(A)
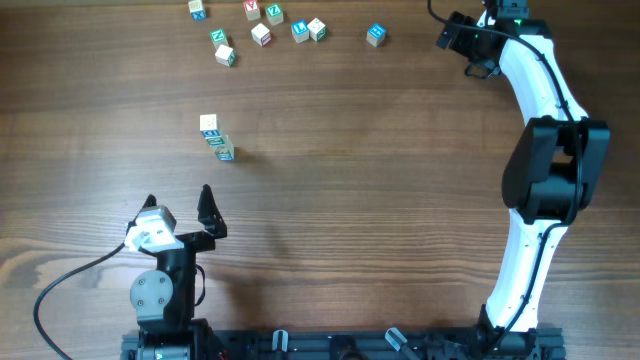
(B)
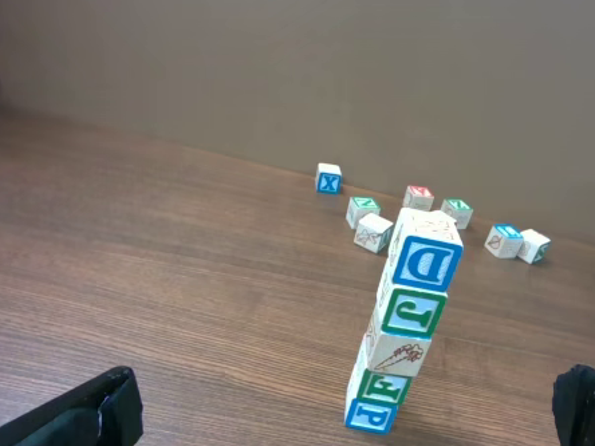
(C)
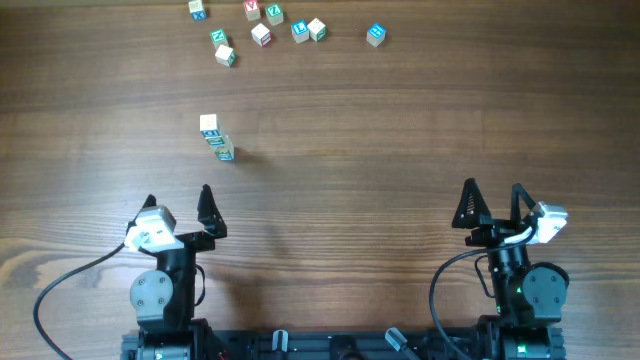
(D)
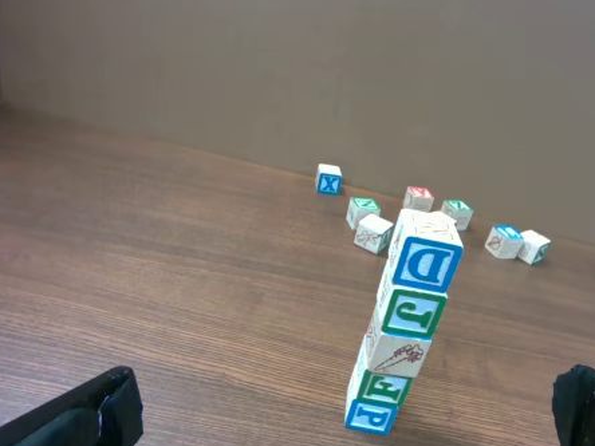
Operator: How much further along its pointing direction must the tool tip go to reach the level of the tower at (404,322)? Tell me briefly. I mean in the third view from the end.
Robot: That'd be 11.7 centimeters.
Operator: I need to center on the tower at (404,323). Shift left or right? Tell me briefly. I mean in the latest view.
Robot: right
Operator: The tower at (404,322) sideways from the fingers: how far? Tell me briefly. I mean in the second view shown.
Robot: Roughly 2.7 centimeters to the right.
